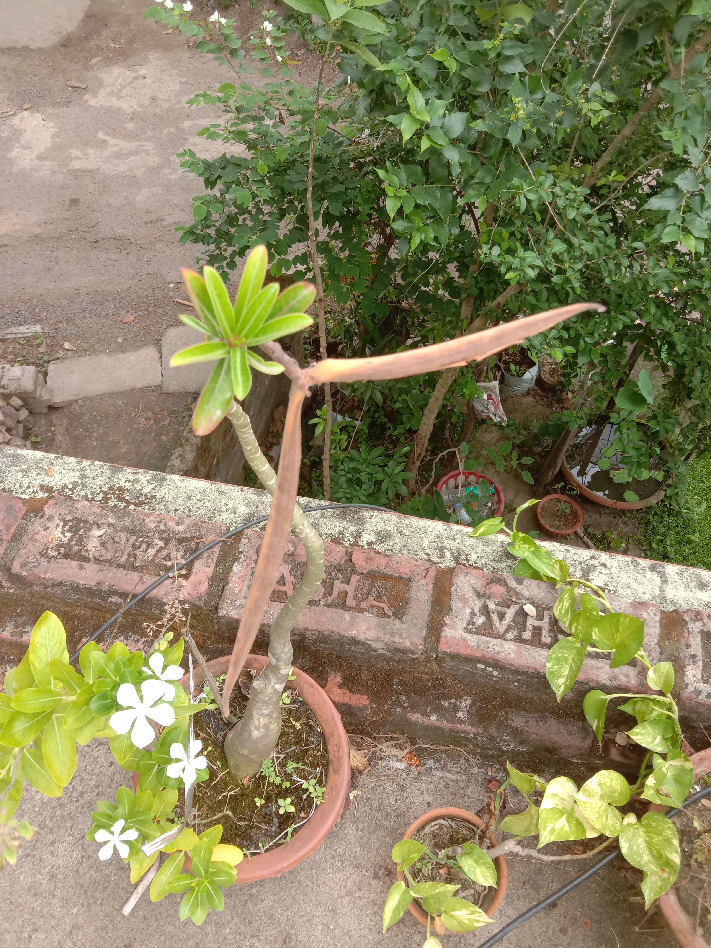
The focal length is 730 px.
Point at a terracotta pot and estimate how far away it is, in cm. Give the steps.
Position in the image: (333, 776)
Edges: (295, 668), (302, 858)
Span in the image = √((302 - 295)² + (858 - 668)²) = 190 px
Physical span ≈ 21.6 cm
Distance from the camera = focal length × physical span / span in the image = 730 × 21.6 / 190 = 83.0 cm
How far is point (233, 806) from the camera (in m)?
0.844
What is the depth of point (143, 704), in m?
0.602
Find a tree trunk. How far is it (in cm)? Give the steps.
Position in the image: (282, 655)
Edges: (239, 405), (253, 772)
Span in the image = √((253 - 239)² + (772 - 405)²) = 367 px
Physical span ≈ 37.8 cm
Distance from the camera = focal length × physical span / span in the image = 730 × 37.8 / 367 = 75.2 cm
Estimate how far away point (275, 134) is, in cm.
114.2
